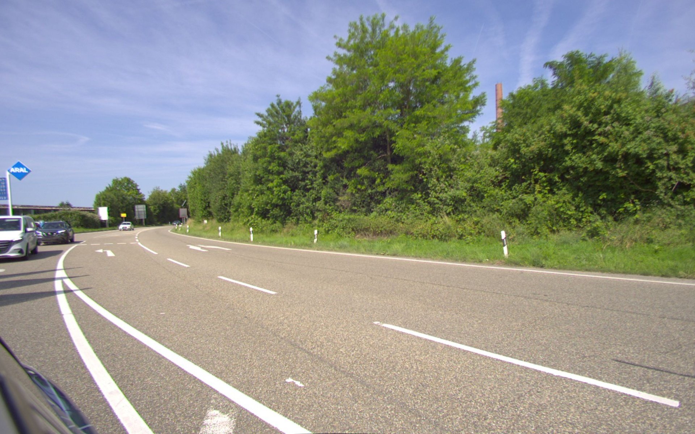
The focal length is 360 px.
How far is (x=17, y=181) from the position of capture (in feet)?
126

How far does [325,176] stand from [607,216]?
1570 centimetres

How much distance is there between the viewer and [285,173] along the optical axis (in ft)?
86.0

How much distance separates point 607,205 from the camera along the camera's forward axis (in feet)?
42.2

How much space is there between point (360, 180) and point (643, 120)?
1333cm

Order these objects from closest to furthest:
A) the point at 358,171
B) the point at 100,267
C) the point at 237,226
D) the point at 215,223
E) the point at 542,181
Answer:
1. the point at 100,267
2. the point at 542,181
3. the point at 358,171
4. the point at 237,226
5. the point at 215,223

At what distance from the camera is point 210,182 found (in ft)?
144

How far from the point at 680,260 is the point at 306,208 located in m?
19.2

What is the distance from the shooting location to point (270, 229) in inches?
1103

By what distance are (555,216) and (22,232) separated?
21606 millimetres

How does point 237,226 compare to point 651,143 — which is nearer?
point 651,143

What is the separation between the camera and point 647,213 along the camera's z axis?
12.0m

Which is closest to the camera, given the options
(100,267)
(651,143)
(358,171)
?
(651,143)

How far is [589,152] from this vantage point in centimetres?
1270

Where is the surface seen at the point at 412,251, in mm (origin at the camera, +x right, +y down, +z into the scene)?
(2792, 1401, 14353)

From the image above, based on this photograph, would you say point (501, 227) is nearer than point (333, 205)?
Yes

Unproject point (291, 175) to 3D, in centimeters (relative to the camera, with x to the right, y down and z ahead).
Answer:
(-360, -279, 2571)

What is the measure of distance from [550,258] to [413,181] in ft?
29.9

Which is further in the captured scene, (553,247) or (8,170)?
(8,170)

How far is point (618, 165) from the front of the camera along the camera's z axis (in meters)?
11.8

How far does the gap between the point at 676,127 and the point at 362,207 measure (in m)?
14.3

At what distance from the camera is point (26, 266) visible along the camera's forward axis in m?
12.8

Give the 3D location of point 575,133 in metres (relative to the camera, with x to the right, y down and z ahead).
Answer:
(8.39, -2.86, 12.99)
